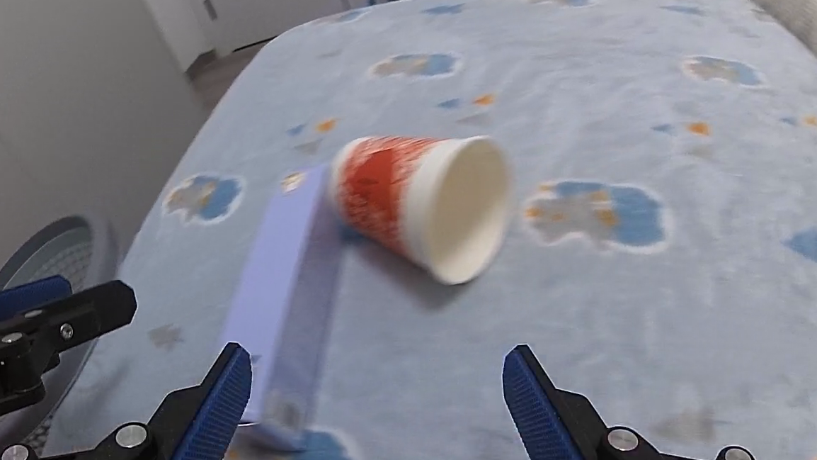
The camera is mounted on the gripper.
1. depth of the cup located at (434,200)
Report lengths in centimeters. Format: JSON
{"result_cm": 18.1}
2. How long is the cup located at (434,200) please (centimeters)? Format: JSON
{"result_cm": 9.2}
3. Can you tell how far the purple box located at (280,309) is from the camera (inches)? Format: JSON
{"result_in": 7.3}
